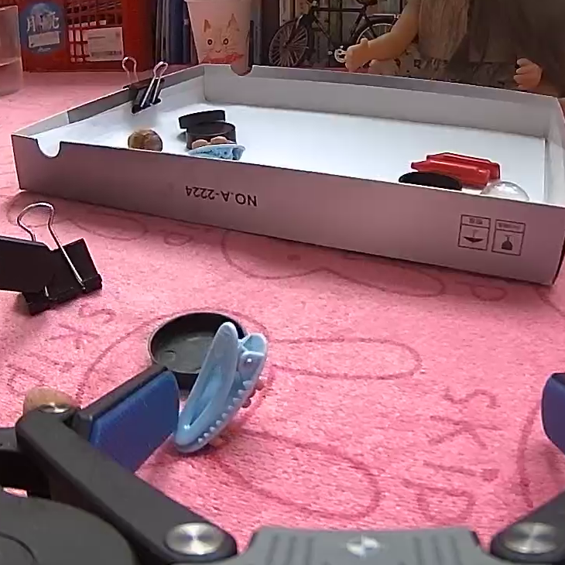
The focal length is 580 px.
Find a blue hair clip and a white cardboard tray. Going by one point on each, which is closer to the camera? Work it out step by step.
Blue hair clip: pixel (232, 364), depth ≈ 13.7 cm
White cardboard tray: pixel (331, 141), depth ≈ 38.7 cm
Depths: 13.7 < 38.7
Answer: blue hair clip
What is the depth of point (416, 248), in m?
0.240
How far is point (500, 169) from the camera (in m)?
0.334
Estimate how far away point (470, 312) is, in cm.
21.4
